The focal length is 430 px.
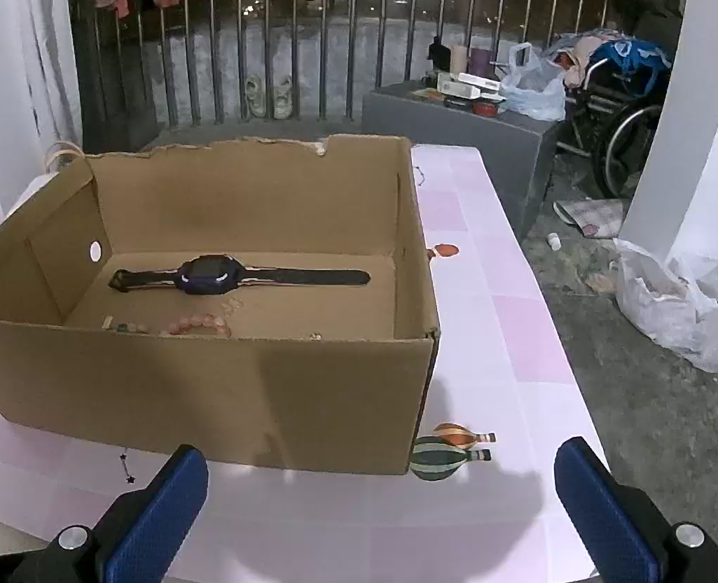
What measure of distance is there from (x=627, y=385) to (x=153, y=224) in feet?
3.294

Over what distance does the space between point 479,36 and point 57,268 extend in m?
2.263

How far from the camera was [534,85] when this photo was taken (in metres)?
1.107

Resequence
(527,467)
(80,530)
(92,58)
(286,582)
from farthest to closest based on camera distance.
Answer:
(92,58) → (527,467) → (286,582) → (80,530)

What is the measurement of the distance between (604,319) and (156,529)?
1.201 m

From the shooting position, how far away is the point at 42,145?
3.755 feet

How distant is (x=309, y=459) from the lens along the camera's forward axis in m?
0.216

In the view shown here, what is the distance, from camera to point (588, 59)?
1.277 m

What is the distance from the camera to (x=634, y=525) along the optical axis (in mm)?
59

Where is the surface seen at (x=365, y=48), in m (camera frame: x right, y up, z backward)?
(0.020, 1.288, -2.020)

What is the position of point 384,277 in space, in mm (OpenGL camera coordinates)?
(21, 12, -366)

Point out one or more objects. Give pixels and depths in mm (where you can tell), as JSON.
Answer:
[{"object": "pink table", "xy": [488, 495], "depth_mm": 212}, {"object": "pink bead bracelet", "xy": [192, 325]}, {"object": "open cardboard box", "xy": [215, 383], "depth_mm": 179}, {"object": "wheelchair", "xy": [627, 131], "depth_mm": 1328}, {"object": "dark blue watch", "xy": [207, 276], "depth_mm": 345}]

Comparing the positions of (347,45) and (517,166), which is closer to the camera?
(517,166)

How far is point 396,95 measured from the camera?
3.887ft

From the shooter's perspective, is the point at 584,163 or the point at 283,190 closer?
the point at 283,190

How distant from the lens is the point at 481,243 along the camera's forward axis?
0.410 metres

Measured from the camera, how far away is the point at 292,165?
347mm

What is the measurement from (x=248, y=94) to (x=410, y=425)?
2.384 metres
